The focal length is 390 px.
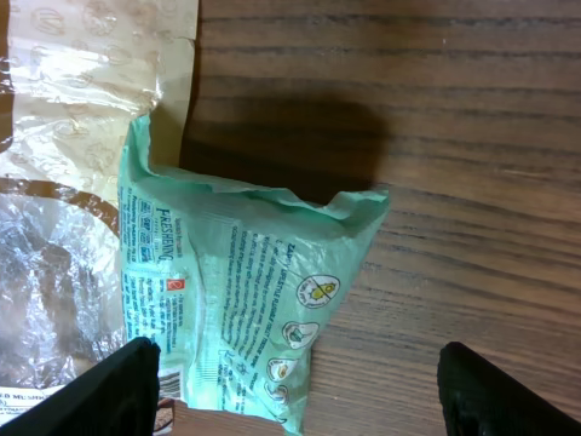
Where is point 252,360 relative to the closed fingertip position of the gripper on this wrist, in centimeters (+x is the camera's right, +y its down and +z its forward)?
(-1.6, 1.0, 2.8)

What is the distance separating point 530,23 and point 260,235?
0.085m

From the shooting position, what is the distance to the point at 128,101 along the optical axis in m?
0.114

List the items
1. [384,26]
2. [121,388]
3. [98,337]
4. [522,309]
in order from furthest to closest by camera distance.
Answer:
[98,337], [522,309], [384,26], [121,388]

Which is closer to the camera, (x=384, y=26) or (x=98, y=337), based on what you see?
(x=384, y=26)

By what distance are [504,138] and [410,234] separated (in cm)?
4.0

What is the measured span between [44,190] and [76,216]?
0.47 inches

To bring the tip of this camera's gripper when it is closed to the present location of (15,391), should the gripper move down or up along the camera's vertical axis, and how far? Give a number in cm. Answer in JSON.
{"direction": "down", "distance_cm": 3.7}

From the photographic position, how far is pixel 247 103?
120 mm

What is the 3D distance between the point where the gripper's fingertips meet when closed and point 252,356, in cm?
3.2

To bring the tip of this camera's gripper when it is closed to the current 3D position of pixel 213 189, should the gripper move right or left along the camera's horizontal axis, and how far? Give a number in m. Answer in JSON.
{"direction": "left", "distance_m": 0.024}

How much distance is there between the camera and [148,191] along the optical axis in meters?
0.101

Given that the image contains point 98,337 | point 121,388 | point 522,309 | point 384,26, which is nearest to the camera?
point 121,388

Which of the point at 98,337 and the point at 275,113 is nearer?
the point at 275,113

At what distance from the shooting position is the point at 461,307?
0.455 feet

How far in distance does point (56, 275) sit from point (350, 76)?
0.119m

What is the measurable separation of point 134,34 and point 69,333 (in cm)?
11.4

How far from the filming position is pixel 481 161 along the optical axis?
113 mm

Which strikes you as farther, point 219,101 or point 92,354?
point 92,354

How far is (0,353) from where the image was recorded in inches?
6.13

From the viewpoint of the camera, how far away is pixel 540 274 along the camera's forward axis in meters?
0.126

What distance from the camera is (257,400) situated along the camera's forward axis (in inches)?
5.26

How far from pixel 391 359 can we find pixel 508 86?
11.0 cm

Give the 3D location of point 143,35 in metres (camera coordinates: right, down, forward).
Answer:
(-0.041, -0.051, 0.110)

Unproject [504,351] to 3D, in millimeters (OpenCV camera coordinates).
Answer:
(81, 51, 145)

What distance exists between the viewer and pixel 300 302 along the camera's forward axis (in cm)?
10.5

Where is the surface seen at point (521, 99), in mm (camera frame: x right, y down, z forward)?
(62, -32, 102)
